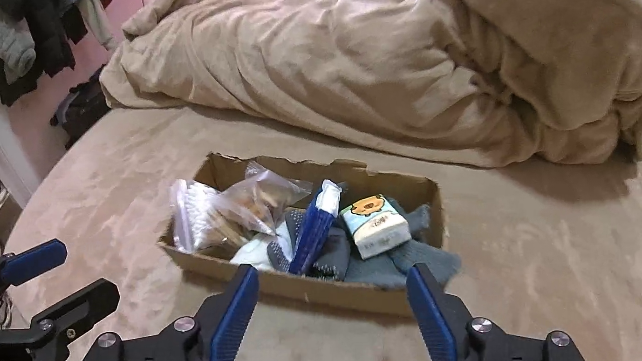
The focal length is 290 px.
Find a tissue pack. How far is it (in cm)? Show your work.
Position in the image: (317, 229)
Edges: (301, 222), (327, 235)
Span in pixels = sqrt((327 - 301)**2 + (235 - 222)**2) = 29 px
True span ~ 2.2 cm
Depth = focal length * true span / span in pixels = 290 * 2.2 / 29 = 22.0 cm
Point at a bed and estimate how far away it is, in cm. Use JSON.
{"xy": [547, 260], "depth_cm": 27.6}
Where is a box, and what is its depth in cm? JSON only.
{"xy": [318, 293], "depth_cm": 22.4}
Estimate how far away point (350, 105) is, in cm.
38.5
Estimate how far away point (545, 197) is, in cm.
34.7
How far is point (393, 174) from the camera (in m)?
0.282
